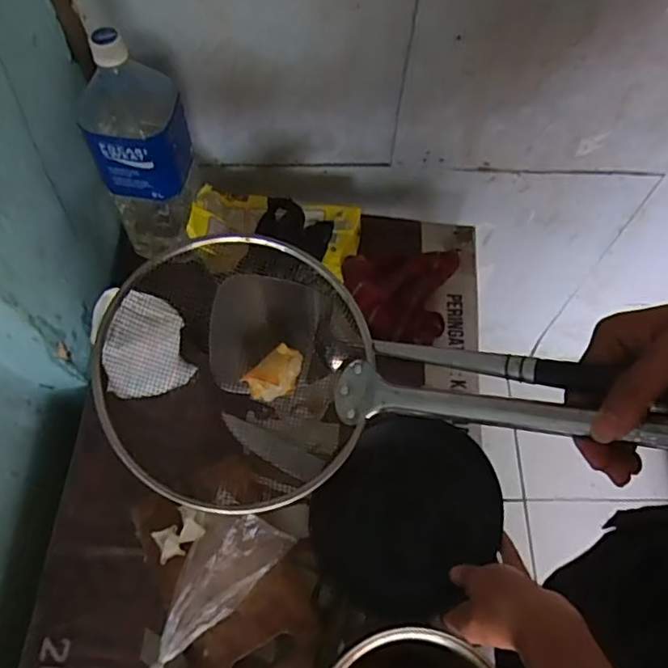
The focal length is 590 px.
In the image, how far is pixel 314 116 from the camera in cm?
76.6

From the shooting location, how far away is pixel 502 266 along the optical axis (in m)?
1.110

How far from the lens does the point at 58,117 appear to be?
2.061 ft

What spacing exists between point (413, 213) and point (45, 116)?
54.2 cm

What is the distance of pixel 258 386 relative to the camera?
445mm

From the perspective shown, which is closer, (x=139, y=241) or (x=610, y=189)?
(x=139, y=241)

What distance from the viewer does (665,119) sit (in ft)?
2.510

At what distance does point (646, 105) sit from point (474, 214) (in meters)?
0.284

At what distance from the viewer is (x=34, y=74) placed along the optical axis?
1.928 feet

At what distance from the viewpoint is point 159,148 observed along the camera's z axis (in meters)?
0.626

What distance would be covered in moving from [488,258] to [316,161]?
406 millimetres

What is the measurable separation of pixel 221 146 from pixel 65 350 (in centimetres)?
35.6

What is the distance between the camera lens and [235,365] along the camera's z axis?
47.4 centimetres

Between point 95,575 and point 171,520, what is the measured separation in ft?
0.330

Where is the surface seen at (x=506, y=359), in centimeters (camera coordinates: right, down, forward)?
(11.5, 1.7, 39.0)

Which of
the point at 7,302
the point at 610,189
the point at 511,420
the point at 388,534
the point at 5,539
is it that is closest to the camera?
the point at 511,420

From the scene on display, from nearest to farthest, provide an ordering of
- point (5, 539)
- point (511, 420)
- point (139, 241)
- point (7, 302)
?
point (511, 420)
point (7, 302)
point (5, 539)
point (139, 241)

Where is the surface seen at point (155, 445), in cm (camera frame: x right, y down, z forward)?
(-20.7, 12.9, 67.9)

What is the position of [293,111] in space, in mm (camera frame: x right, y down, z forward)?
(-52, -288, 758)

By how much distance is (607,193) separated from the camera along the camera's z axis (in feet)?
2.968

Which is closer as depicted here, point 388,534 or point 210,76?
point 388,534

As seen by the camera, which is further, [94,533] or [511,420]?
[94,533]

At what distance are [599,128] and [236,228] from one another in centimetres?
50.4
